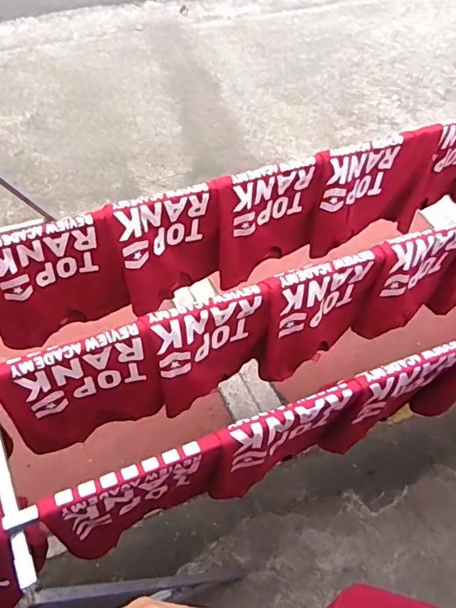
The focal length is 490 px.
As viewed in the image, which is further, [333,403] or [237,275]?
[237,275]

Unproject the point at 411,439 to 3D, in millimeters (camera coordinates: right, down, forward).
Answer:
(573, 428, 1532)

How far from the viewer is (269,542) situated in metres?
1.30

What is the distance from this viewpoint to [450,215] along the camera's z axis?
174.6cm

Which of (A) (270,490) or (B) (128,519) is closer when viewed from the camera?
(B) (128,519)

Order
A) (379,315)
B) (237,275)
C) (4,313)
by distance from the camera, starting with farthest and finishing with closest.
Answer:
(237,275) → (379,315) → (4,313)

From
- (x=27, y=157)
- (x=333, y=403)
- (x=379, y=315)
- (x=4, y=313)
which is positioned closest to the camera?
(x=333, y=403)

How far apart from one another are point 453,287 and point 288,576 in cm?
89.8

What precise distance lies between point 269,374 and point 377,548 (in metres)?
0.61

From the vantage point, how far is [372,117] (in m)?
2.54

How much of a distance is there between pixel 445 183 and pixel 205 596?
4.603 feet

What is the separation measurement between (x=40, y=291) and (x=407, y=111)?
221.0cm

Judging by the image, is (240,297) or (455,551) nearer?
(240,297)

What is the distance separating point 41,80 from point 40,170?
621 millimetres

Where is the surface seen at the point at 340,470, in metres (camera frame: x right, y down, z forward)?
(0.336, 0.499, 1.440)

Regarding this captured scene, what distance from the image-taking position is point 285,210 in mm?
1337

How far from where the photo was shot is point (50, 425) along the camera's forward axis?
3.227 feet

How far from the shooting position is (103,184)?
7.022 feet

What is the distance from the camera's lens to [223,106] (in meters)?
2.52

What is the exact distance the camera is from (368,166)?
1.35 meters

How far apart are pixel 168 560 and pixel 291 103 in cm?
218.9

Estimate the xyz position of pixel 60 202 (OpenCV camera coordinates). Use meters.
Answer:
(-0.710, -0.426, 2.089)

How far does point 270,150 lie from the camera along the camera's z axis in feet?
7.80
